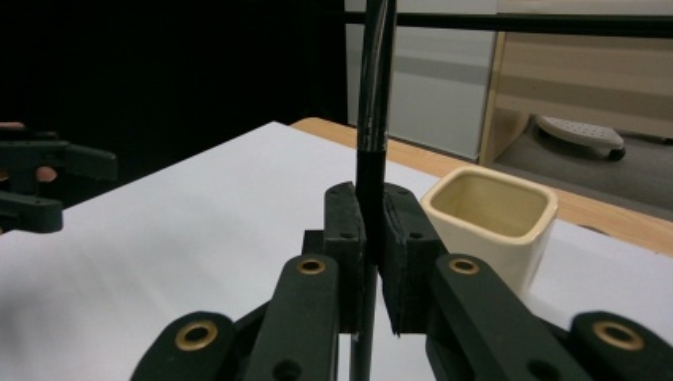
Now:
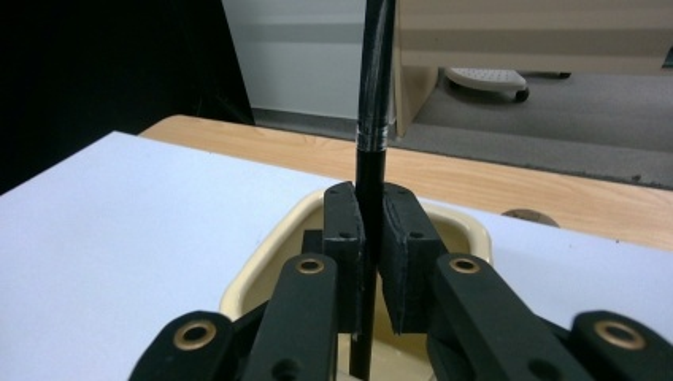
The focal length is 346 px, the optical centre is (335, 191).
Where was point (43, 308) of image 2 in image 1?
[251, 219]
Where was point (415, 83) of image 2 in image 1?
[504, 125]
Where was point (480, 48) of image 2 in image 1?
[577, 102]
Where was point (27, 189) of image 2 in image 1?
[222, 150]
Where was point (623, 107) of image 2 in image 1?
out of view
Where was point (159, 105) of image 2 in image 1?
[276, 108]
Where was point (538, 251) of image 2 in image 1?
[592, 249]
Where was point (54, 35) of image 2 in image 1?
[219, 43]
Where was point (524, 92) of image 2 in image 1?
[620, 152]
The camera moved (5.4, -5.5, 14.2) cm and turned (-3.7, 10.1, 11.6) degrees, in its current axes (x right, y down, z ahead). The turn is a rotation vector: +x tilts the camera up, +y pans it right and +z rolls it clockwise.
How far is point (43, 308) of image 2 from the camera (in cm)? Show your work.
Same point in image 1: (251, 219)
Lens distortion: small
With the camera's turn undone = (251, 219) rotated by (3.7, -10.1, -11.6) degrees = (189, 221)
Shift in x = 189 - 43 = 146 px
Pixels from centre = 189 - 335 = -146 px
Depth = (focal length * move right - pixels from centre * move ahead) / shift = (346 * 5.4 - (-146) * 14.2) / 146 = (1868.4 - (-2073.2)) / 146 = 3941.6 / 146 = 27.0 cm
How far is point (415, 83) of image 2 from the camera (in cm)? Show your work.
Same point in image 1: (504, 125)
Lens distortion: small
With the camera's turn undone = (504, 125) rotated by (3.7, -10.1, -11.6) degrees = (419, 81)
Shift in x = 419 - 415 = 4 px, too small to triangulate
Depth: about 153.9 cm
